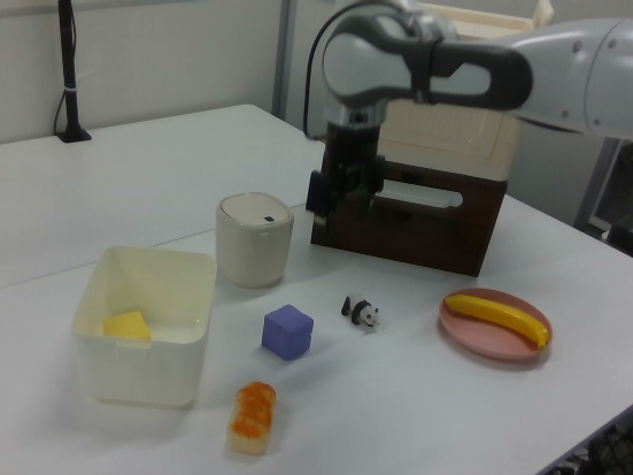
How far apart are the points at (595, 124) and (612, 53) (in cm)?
6.7
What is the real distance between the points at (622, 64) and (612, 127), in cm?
5.9
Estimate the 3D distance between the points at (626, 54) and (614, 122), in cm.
6.1
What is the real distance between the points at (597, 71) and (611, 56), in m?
0.016
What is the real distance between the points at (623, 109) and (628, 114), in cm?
0.7
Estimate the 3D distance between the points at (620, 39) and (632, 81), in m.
0.044
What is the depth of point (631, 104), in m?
0.633
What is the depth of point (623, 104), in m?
0.638
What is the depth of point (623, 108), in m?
0.641
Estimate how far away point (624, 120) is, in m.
0.647
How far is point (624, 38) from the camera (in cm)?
63.9
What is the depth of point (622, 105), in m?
0.640
